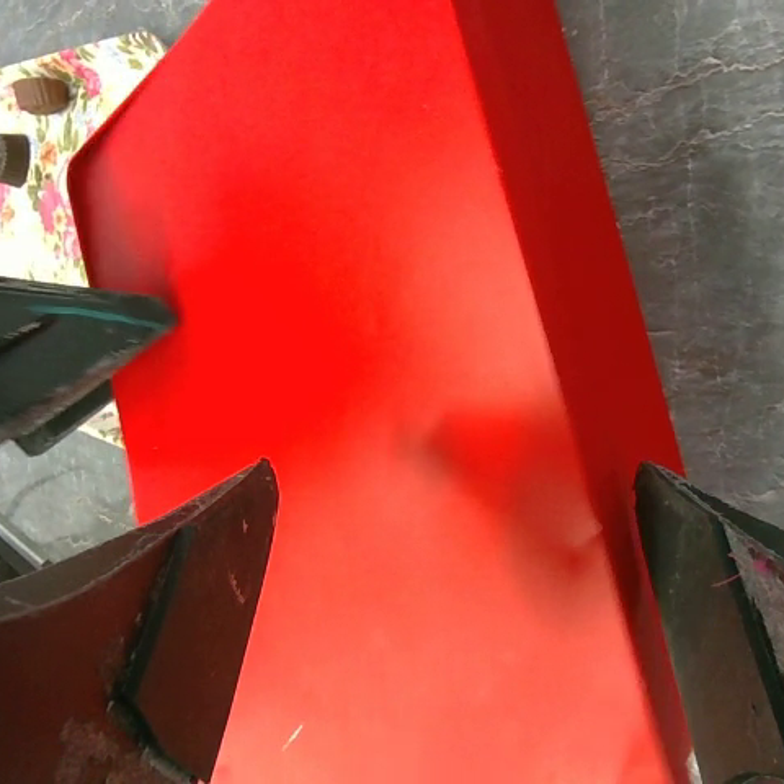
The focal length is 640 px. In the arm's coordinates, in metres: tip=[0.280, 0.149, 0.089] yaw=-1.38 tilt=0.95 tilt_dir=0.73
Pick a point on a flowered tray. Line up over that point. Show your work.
Flowered tray: pixel (13, 232)
Going straight down, the gripper lands at: (472, 477)
Gap right in the image ≈ -0.422 m
Gap up in the image ≈ 0.106 m
Image right, in the arm's axes = (cos(yaw), sin(yaw)) = (cos(-1.38), sin(-1.38)) = (0.190, -0.982)
Image up, in the arm's axes = (-sin(yaw), cos(yaw)) = (0.982, 0.190)
Move = gap right × image right + gap up × image up = -0.422 × (0.190, -0.982) + 0.106 × (0.982, 0.190) = (0.024, 0.435) m
New position = tip + move = (0.280, 0.149) + (0.024, 0.435) = (0.304, 0.584) m
Distance to move = √(0.024² + 0.435²) = 0.436 m
Lined up to begin with (within 0.02 m)? 0.436 ≥ 0.02, so no
